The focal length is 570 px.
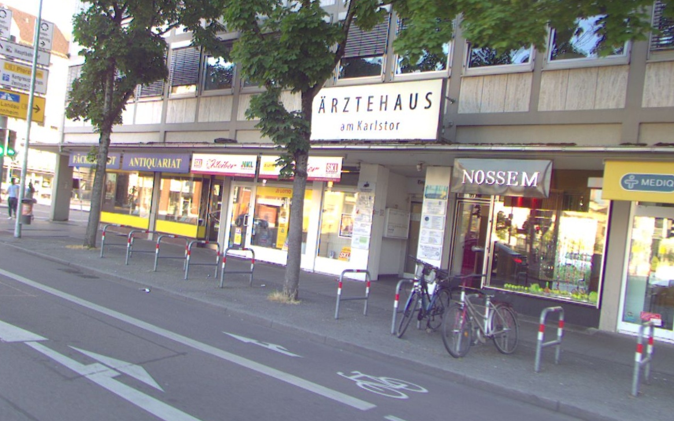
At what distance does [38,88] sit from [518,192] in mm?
15203

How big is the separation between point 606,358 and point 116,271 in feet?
30.1

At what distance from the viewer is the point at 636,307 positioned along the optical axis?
38.9 ft

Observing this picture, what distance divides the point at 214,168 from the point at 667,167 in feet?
34.7

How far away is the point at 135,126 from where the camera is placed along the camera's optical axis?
2086cm

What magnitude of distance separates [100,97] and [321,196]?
8.10 m

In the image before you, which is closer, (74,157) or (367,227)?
(367,227)

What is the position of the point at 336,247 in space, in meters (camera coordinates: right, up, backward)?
(-0.06, -1.00, -15.99)

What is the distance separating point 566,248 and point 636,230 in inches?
56.0

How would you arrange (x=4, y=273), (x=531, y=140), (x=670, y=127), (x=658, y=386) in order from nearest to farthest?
(x=658, y=386)
(x=4, y=273)
(x=670, y=127)
(x=531, y=140)

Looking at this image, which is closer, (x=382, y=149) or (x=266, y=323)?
(x=266, y=323)

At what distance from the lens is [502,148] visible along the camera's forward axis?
11.2 meters

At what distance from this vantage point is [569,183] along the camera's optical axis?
40.0 ft

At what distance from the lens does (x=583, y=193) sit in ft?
43.7

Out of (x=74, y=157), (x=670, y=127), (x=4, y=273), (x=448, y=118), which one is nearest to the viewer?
(x=4, y=273)

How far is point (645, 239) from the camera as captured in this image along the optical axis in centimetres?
1185

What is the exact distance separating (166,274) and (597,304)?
8983mm

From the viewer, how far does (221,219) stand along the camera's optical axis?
21851mm

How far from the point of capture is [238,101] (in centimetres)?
1781

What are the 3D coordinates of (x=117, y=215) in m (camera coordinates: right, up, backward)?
(-8.52, -0.17, -21.19)

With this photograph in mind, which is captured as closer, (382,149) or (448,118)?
(382,149)

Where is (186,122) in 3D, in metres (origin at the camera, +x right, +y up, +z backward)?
(-5.20, 2.93, -19.21)

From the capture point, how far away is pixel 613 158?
10312 mm
